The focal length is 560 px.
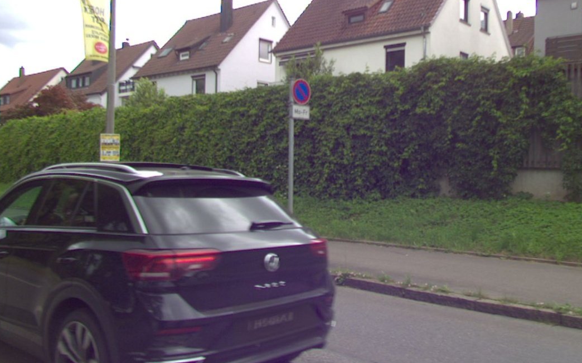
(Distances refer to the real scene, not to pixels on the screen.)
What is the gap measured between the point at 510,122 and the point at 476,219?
2.08m

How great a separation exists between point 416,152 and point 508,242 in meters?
3.87

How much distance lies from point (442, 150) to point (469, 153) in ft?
2.02

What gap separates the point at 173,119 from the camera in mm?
18650

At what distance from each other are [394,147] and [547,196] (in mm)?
3486

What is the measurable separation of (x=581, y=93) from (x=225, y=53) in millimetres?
28198

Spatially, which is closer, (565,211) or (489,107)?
(565,211)

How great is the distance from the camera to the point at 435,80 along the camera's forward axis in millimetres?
11885

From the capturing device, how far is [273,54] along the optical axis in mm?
38325

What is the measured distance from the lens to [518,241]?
906 cm

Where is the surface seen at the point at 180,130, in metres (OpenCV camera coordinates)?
(-3.56, -1.65, 18.28)

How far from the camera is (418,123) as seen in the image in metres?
12.2

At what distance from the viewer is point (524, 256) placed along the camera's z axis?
8505 mm

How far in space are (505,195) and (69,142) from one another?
61.6ft

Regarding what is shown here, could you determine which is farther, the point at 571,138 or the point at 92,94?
the point at 92,94

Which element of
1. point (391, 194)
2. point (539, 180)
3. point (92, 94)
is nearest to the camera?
point (539, 180)

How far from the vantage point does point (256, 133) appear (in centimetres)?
1563

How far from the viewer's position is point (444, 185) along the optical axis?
1229cm

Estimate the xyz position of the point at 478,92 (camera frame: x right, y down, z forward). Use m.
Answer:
(3.91, -1.80, 11.27)

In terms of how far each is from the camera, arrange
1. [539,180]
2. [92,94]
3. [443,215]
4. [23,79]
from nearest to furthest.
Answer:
[539,180]
[443,215]
[92,94]
[23,79]

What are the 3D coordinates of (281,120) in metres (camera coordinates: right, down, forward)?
(-0.24, -1.63, 15.14)

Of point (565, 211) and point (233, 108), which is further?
point (233, 108)

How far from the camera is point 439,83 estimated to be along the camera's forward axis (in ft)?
39.0
